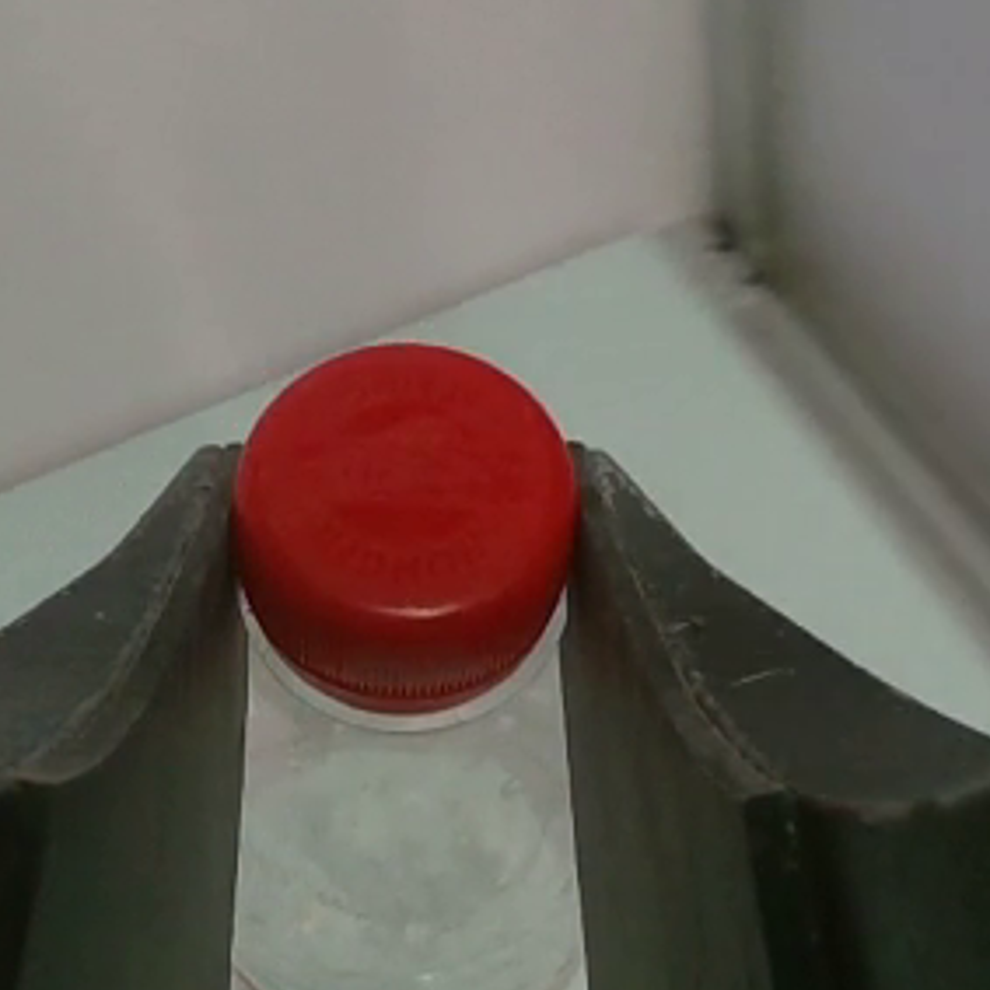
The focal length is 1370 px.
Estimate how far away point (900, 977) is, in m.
0.05
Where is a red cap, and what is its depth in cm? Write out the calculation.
Location: (411, 477)
Opposite edges: (405, 344), (405, 711)
Size in the image = 711 - 344 = 367 px
Physical size ~ 3.6 cm
Depth = focal length * physical size / size in the image = 1370 * 3.6 / 367 = 13.4 cm
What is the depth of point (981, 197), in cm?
55.5
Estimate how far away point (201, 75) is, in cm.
59.1
